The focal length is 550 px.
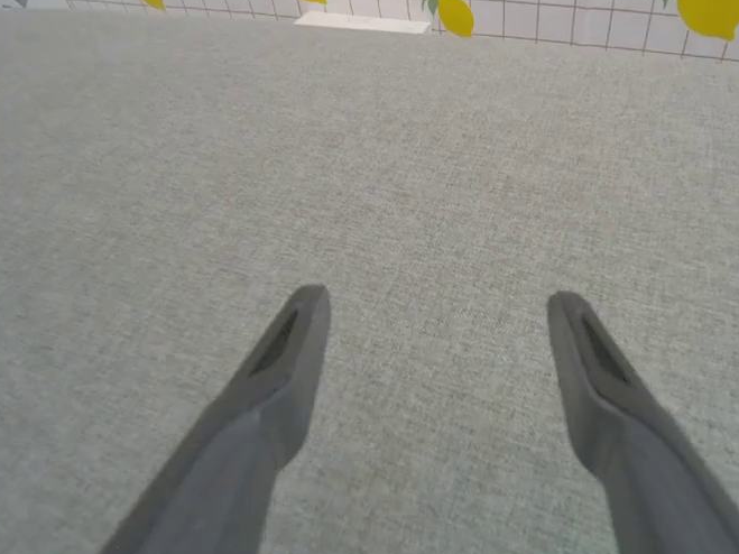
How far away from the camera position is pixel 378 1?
0.817 m

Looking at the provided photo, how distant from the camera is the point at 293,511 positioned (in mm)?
127

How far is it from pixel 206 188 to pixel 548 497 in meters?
0.160

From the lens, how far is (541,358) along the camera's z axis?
0.466 feet

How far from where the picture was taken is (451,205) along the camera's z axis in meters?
0.188

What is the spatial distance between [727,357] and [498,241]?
0.234ft

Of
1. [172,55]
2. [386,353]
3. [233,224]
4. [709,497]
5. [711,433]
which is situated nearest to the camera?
[709,497]

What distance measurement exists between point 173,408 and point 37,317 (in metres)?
0.064

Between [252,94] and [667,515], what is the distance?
0.250 metres

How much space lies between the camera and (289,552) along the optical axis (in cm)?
12.2

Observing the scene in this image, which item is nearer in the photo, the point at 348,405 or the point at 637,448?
the point at 637,448

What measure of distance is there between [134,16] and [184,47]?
88 mm

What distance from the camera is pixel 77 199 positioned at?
22.1 centimetres

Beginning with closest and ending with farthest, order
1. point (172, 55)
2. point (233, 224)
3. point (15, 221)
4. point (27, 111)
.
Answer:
point (233, 224) → point (15, 221) → point (27, 111) → point (172, 55)

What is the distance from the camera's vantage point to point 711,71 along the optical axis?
24.0 cm

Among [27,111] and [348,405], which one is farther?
[27,111]

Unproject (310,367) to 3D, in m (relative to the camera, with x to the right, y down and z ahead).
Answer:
(-0.009, 0.015, 0.092)

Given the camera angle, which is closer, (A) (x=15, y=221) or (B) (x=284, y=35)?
(A) (x=15, y=221)

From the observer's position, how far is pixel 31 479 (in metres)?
0.144

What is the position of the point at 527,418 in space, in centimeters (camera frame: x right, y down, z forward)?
(3.8, 3.4, 13.2)

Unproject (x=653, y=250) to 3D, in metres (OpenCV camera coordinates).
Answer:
(0.087, -0.008, 0.162)

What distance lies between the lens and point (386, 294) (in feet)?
0.539
